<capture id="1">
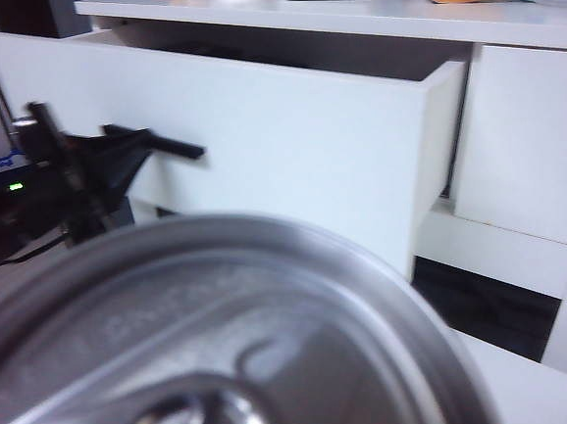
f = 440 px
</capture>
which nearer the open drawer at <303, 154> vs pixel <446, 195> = open drawer at <303, 154>
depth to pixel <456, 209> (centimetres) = 50.0
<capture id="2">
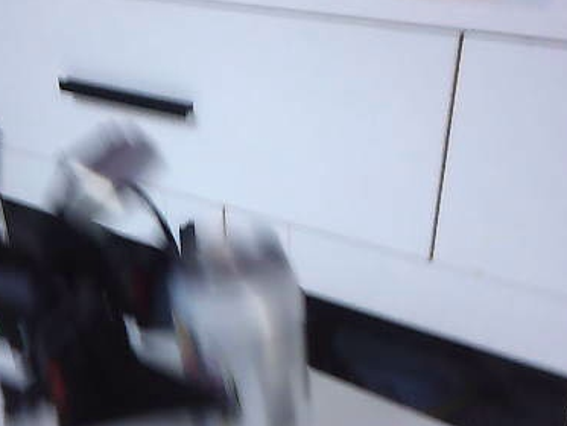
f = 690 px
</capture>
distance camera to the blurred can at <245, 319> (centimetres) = 33.0
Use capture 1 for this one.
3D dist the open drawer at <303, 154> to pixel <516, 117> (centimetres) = 20.8
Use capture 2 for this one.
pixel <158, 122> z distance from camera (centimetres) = 64.2
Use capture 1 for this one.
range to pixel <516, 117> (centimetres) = 41.6
